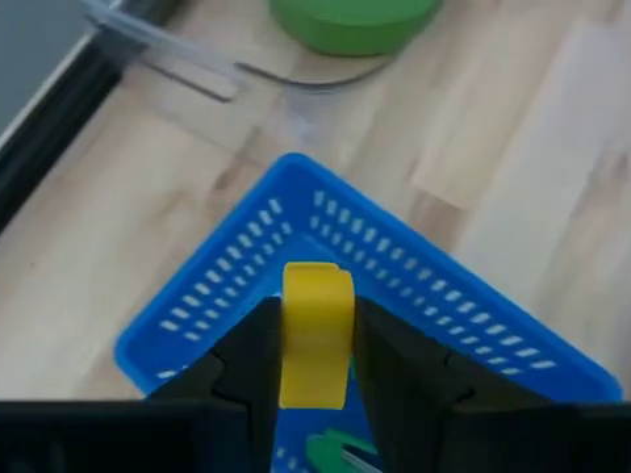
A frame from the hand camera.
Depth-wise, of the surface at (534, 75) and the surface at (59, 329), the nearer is the surface at (59, 329).
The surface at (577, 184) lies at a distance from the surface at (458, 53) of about 10.1 centimetres.
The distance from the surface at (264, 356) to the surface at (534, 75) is 25.5 centimetres.
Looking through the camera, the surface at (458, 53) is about 26.2 centimetres away.
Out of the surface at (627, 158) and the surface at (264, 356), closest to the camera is the surface at (264, 356).
